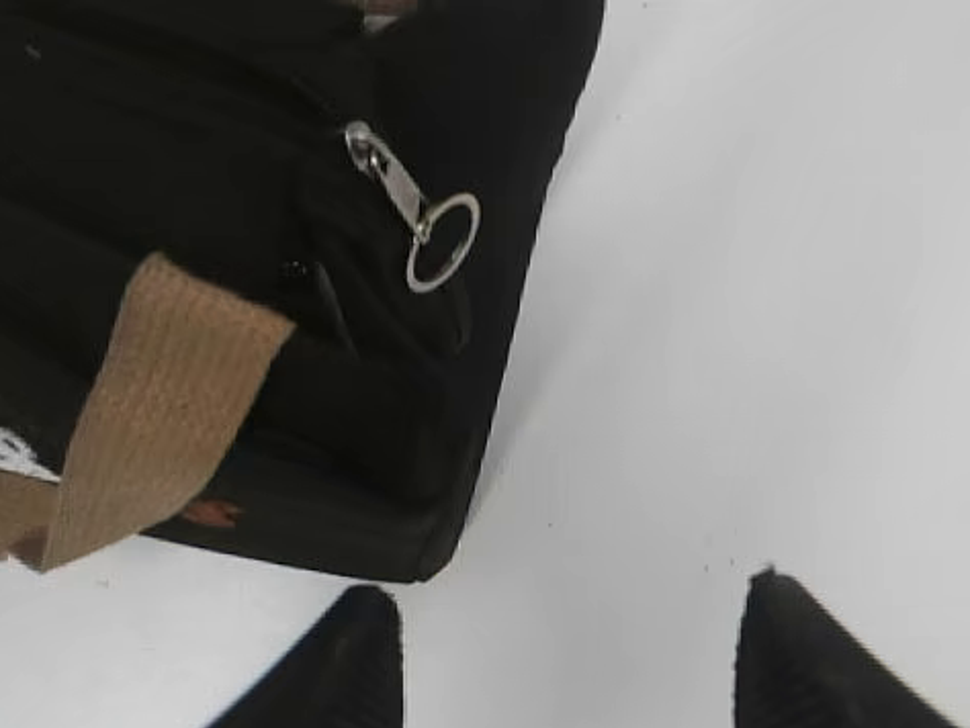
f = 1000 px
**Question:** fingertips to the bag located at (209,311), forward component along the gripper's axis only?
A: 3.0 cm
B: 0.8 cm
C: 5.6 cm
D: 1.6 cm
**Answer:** C: 5.6 cm

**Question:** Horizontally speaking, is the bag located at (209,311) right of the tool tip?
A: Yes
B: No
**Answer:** B: No

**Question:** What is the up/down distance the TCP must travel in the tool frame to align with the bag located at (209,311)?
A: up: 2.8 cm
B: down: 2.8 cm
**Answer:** A: up: 2.8 cm

